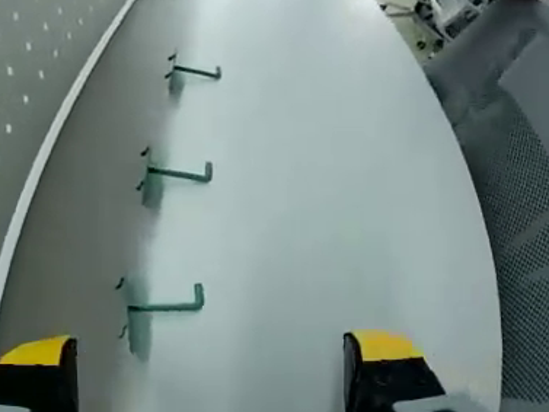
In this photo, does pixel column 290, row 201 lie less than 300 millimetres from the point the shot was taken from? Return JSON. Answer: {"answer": true}
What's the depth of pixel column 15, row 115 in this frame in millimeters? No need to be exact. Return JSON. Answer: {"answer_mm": 133}
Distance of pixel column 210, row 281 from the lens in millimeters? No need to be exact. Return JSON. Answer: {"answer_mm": 163}
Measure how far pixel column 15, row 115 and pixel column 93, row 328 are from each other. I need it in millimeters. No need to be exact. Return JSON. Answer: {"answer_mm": 139}
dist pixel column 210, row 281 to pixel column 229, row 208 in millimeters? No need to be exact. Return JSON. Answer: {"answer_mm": 46}
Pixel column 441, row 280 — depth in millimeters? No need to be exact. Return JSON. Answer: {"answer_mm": 188}
